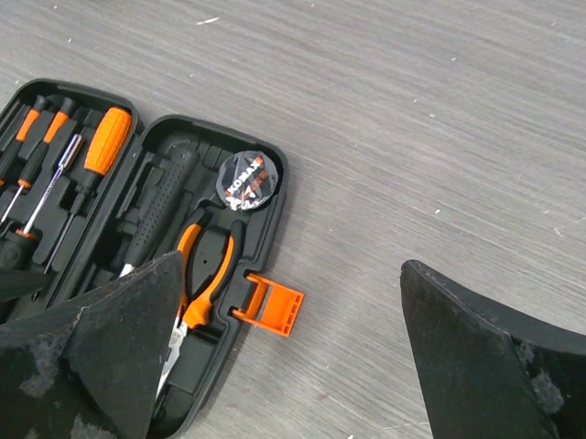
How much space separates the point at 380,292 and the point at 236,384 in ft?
0.453

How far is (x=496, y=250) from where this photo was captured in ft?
1.047

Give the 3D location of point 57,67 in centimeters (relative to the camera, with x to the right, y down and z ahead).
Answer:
(-25.9, -16.7, 43.4)

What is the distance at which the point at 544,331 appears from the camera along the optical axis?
0.257ft

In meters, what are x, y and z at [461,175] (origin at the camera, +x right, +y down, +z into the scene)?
(0.146, -0.038, 0.340)

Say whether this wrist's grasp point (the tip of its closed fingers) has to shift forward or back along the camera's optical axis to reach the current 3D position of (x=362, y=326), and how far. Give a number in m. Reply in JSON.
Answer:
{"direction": "forward", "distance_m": 0.167}

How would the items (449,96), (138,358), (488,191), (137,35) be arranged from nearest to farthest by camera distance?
(138,358) < (488,191) < (449,96) < (137,35)

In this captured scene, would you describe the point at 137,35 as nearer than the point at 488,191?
No

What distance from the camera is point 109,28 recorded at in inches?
17.32

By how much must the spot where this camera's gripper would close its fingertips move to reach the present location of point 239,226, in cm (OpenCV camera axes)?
(-4.3, -1.2, 17.6)

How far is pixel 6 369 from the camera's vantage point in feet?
0.201

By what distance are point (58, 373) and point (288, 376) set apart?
0.857ft

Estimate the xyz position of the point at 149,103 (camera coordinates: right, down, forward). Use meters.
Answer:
(-0.146, -0.118, 0.404)

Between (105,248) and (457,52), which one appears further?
(457,52)

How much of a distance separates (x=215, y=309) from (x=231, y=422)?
0.091 meters

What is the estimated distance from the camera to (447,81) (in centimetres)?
36.6

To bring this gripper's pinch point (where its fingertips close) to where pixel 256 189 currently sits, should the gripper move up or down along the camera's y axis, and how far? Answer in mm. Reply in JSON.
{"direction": "up", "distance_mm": 42}

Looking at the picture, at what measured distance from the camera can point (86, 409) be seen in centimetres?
8.4

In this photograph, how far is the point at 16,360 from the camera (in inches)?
2.49

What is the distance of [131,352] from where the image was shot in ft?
0.349

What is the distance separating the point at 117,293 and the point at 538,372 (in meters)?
0.094

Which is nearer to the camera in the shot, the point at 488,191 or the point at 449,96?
the point at 488,191

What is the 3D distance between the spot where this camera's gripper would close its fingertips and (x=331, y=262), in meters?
0.189

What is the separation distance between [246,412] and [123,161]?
0.239m

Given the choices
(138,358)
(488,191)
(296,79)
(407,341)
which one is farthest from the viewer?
(296,79)

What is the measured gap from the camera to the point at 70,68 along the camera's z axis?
431 mm

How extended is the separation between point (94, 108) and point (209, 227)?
18.3 cm
